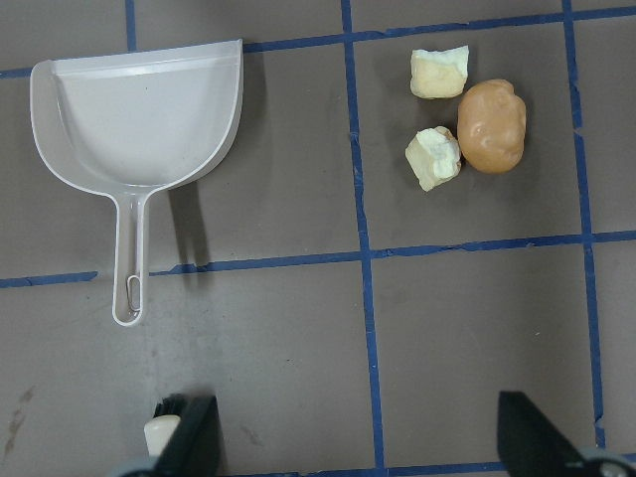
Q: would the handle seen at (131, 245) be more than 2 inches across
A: no
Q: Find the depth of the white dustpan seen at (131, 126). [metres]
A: 0.514 metres
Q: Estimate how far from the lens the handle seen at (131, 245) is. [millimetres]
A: 456 millimetres
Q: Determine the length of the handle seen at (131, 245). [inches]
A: 5.1 inches
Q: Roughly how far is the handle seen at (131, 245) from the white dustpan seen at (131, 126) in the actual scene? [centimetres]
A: 14.7 centimetres
